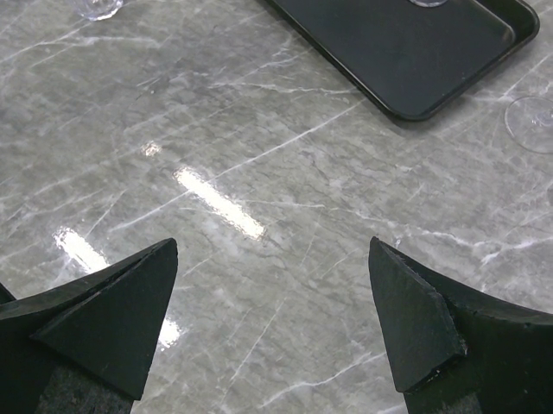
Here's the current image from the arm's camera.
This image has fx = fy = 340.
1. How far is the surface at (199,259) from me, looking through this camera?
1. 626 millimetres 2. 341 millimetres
2
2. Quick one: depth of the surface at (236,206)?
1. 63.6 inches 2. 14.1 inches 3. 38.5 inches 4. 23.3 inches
2
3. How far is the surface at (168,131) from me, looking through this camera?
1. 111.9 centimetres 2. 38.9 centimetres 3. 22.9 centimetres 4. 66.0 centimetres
2
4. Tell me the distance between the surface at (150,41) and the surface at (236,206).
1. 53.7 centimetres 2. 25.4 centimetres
2
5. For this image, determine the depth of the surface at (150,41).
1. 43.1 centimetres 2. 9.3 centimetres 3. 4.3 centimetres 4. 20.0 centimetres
1
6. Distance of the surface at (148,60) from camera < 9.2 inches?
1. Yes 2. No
2
